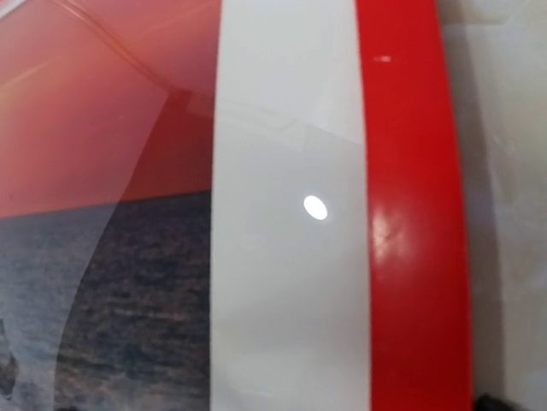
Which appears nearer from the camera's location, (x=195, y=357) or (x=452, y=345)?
(x=452, y=345)

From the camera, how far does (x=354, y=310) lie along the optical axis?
0.352 ft

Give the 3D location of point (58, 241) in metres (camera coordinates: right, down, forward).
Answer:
(-0.087, 0.015, 0.170)

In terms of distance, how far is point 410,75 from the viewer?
106 millimetres

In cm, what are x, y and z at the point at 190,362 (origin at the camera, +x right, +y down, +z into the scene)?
(-2.3, 4.6, 12.4)

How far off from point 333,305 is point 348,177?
3.4 centimetres

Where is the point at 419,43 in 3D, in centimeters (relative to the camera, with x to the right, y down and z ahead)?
(3.9, -4.3, 10.7)

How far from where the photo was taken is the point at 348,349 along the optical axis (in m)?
0.106

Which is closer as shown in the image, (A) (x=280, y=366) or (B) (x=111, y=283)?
(A) (x=280, y=366)

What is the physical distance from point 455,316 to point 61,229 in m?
0.152

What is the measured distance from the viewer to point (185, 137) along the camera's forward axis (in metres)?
0.149

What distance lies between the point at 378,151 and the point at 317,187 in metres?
0.022

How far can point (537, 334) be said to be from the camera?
0.091m

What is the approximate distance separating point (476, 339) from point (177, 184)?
0.334ft

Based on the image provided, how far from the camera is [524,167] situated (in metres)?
0.099

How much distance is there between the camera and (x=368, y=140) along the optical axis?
0.348 ft

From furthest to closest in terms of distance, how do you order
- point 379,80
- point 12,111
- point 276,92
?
point 12,111 → point 276,92 → point 379,80

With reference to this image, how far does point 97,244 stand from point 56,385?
0.058 meters

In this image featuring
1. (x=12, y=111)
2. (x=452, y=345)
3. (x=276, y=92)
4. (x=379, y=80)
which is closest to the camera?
(x=452, y=345)

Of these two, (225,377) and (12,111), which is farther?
(12,111)

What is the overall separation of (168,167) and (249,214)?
39mm

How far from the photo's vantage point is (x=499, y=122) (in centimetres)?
10.4

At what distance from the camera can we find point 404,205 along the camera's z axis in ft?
0.325
